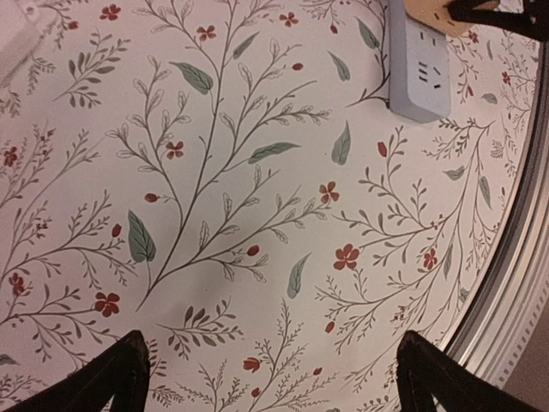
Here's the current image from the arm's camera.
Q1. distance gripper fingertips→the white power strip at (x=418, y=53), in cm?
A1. 21.5 centimeters

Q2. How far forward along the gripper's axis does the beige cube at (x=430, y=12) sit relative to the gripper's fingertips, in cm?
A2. 13.8 centimeters

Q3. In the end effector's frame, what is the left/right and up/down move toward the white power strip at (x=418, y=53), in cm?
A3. right 10.8 centimeters, up 11.1 centimeters

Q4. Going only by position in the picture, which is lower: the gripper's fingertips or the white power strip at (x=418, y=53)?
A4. the gripper's fingertips

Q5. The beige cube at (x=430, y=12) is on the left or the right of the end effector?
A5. right

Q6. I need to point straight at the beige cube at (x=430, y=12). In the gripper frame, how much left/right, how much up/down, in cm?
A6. right 11.2 centimeters, up 14.3 centimeters

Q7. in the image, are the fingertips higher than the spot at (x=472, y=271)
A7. no

